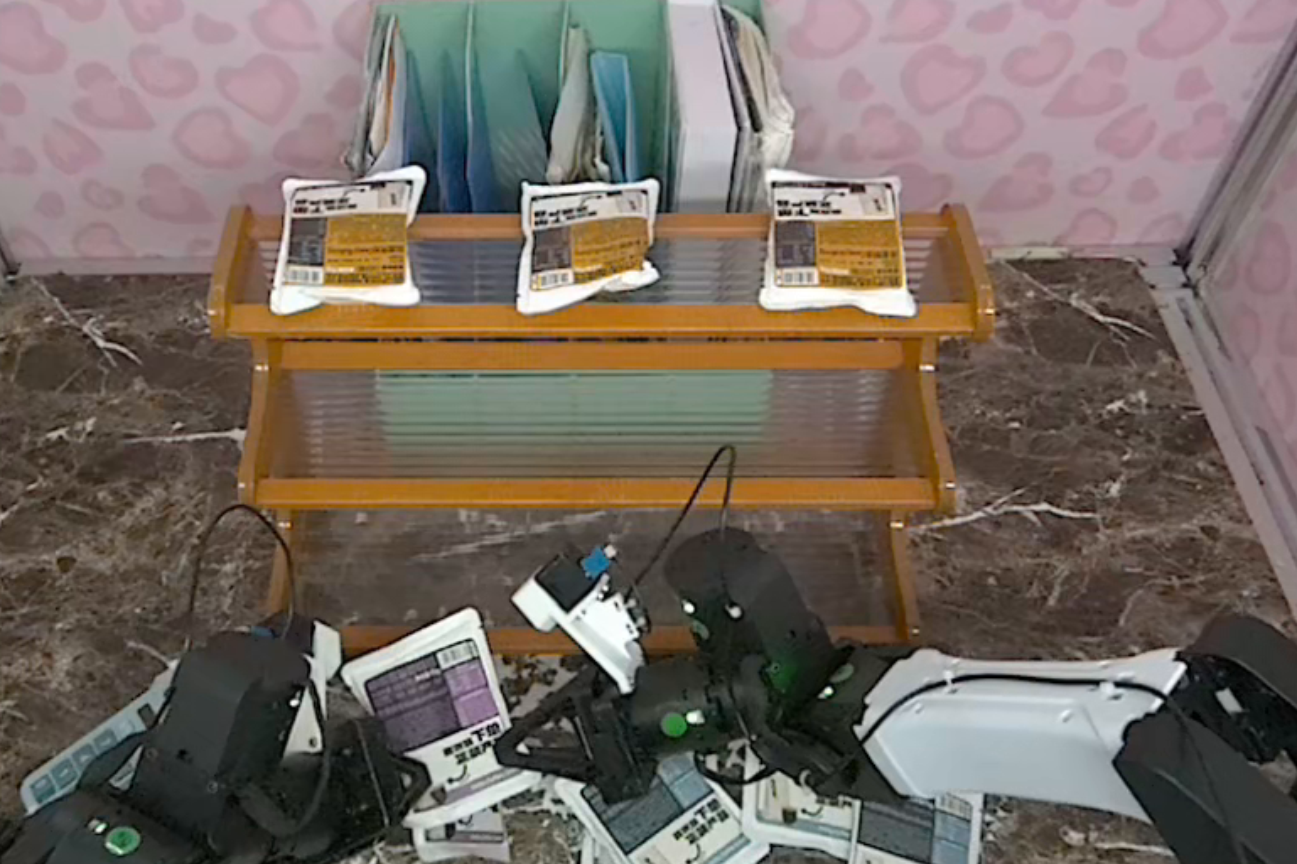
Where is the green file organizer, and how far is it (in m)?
(688, 95), 0.976 m
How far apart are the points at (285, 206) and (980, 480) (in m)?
0.628
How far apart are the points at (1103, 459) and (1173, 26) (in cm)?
37.6
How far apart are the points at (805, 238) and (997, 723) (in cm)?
34.5
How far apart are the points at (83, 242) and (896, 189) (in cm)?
81.6
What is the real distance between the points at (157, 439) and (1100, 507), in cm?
80.8
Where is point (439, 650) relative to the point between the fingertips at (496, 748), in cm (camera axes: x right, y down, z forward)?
-3.9, -5.7, 2.7
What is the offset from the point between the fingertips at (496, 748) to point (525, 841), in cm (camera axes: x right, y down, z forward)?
1.8, 8.3, 6.2
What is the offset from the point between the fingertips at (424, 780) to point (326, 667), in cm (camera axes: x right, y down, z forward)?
-5.7, -8.1, -3.6
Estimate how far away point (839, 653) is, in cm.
73.2
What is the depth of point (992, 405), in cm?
112.6
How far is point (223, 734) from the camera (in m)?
0.617
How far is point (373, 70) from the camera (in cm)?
101.2
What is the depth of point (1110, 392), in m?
1.138
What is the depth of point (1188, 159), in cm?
119.8
